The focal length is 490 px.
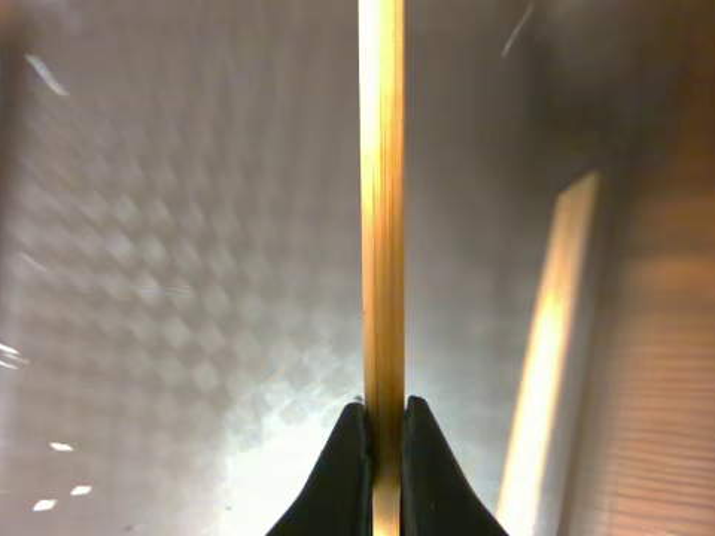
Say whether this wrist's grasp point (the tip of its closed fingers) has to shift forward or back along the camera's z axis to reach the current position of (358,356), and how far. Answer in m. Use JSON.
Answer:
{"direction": "forward", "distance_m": 0.116}

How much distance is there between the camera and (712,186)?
0.181 metres

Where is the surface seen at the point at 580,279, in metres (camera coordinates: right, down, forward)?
(0.089, 0.004, 0.188)

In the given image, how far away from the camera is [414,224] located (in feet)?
0.675

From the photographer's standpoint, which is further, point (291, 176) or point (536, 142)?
point (291, 176)

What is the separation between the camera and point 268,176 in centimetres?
22.1

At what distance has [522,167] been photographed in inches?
7.71

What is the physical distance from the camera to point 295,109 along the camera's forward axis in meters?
0.218

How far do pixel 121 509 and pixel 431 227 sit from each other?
7.88 inches

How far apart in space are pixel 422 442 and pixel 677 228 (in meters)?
0.165

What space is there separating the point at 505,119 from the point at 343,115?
70 millimetres

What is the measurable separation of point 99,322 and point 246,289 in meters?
0.079

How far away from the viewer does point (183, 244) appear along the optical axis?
23.0cm

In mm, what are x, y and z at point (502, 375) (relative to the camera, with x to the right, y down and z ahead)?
(60, 44, 196)

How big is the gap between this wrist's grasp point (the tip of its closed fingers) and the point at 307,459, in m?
0.133

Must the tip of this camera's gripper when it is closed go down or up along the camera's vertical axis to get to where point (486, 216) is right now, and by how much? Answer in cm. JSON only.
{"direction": "up", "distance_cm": 5.6}

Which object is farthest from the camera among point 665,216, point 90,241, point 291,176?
point 90,241

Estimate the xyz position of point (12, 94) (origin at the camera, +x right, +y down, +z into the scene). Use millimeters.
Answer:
(-173, -87, 247)

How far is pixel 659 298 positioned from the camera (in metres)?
0.185

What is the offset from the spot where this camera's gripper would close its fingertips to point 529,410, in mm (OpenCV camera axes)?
(66, 23, 97)

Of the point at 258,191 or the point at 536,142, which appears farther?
the point at 258,191

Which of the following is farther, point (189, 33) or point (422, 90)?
point (189, 33)

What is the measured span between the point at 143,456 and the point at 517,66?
24.4 cm

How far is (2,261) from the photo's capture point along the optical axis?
0.252 m

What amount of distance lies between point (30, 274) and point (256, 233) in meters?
0.124

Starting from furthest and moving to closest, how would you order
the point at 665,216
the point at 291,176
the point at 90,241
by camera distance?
the point at 90,241
the point at 291,176
the point at 665,216

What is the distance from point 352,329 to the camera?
21.2cm
